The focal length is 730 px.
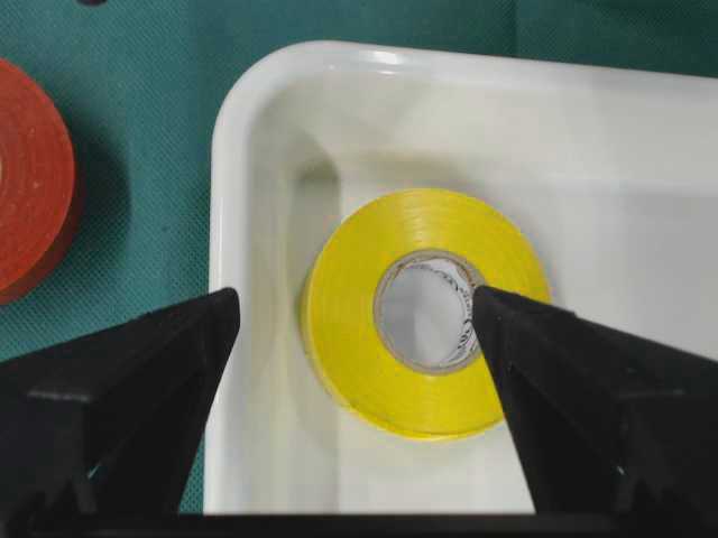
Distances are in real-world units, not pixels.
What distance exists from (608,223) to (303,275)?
0.351 feet

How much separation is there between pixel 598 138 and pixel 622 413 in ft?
0.53

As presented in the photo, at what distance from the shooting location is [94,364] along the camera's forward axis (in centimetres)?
10.1

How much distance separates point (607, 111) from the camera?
215mm

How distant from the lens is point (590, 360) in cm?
10.0

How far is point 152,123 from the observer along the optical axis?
224 mm

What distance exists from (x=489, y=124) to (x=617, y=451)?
0.484 feet

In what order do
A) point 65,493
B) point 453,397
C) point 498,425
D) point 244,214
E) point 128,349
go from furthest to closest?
point 498,425
point 453,397
point 244,214
point 128,349
point 65,493

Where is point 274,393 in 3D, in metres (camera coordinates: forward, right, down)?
(0.210, -0.023, 0.033)

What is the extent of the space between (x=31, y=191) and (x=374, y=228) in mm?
94

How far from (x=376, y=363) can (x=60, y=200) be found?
0.10 meters

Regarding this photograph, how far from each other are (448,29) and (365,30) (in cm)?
2.9

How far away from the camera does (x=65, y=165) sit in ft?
0.65

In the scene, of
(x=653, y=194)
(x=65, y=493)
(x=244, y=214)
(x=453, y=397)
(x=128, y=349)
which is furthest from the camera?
(x=653, y=194)

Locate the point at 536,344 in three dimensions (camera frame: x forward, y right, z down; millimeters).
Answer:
(115, 29, 10)

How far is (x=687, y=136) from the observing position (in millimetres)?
229

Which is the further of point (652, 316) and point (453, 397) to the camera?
point (652, 316)

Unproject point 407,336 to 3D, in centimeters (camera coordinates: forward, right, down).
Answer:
(22.8, 1.7, 1.8)

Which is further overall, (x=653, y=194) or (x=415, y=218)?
(x=653, y=194)

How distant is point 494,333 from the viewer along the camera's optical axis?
14.1cm

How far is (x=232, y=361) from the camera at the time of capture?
177mm

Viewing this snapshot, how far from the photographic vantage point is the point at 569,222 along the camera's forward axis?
0.806ft

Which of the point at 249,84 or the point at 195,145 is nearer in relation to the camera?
the point at 249,84
